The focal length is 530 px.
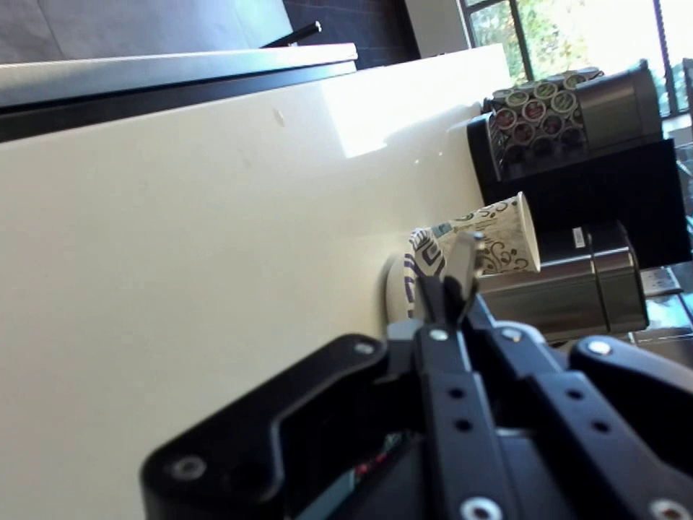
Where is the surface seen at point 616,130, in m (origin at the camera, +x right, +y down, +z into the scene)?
(0.495, -0.238, 0.975)

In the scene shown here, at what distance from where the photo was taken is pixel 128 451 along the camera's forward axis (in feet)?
0.647

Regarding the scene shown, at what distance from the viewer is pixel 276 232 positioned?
1.064 feet

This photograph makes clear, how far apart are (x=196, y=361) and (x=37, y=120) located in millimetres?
133

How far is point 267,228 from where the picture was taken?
0.315 metres

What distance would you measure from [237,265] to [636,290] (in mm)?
607

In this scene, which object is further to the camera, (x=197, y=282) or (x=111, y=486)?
(x=197, y=282)

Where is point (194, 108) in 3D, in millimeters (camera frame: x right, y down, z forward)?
(-79, -78, 274)

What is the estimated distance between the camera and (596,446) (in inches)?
3.26

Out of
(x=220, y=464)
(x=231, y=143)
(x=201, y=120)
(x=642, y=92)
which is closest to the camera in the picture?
(x=220, y=464)

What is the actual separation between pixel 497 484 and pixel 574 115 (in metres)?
1.208

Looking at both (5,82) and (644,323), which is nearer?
(5,82)

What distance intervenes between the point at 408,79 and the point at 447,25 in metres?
3.677

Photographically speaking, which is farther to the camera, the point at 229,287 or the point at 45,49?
the point at 45,49

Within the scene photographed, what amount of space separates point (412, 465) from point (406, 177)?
1.724 ft

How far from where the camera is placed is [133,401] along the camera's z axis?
0.204 m

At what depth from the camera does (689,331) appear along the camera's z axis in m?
0.986

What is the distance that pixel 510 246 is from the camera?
53.9 cm

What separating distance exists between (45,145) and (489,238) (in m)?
0.440

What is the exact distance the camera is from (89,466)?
0.182 m

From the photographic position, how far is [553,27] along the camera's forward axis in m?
3.896

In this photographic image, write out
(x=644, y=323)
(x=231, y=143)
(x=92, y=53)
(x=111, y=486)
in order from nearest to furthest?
(x=111, y=486)
(x=231, y=143)
(x=644, y=323)
(x=92, y=53)

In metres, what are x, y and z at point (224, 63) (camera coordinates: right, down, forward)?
(-0.091, -0.148, 0.397)
